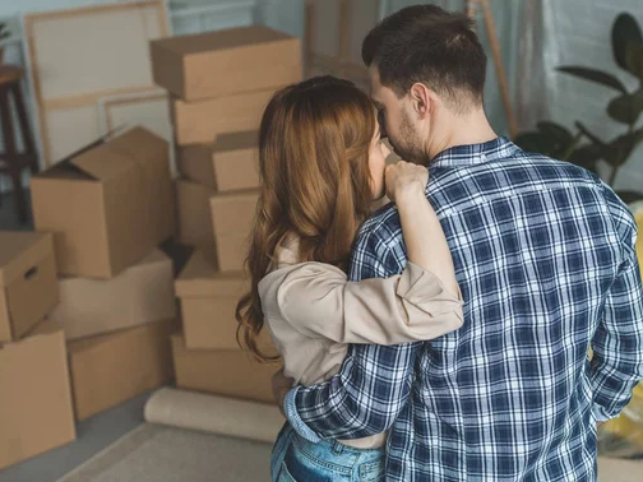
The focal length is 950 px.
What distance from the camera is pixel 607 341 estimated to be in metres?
1.51

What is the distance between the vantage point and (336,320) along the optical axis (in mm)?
1293

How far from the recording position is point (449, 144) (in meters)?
1.35

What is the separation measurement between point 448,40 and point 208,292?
1872 mm

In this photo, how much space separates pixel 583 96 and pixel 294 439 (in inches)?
108

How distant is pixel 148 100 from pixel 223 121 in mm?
2001

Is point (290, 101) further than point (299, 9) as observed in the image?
No

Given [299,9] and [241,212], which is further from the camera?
[299,9]

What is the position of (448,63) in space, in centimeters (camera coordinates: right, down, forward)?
(18, -25, 133)

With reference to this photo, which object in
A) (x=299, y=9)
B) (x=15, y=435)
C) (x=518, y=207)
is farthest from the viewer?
(x=299, y=9)

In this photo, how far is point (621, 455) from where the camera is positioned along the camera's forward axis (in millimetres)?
2756

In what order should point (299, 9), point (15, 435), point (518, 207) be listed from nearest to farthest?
point (518, 207)
point (15, 435)
point (299, 9)

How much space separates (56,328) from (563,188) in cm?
206

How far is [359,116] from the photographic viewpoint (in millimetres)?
1351

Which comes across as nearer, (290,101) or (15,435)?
(290,101)

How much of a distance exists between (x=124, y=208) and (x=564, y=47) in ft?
6.31

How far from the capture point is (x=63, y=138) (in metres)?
5.02

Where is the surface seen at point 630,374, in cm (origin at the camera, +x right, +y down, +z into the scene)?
(50, 21, 153)

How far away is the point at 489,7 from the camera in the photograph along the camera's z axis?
3677 mm

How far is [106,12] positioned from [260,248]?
389 centimetres

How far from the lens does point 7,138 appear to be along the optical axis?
15.4ft

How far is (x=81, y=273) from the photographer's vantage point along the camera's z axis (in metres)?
3.21

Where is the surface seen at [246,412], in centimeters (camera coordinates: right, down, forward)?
(-24, 55, 307)
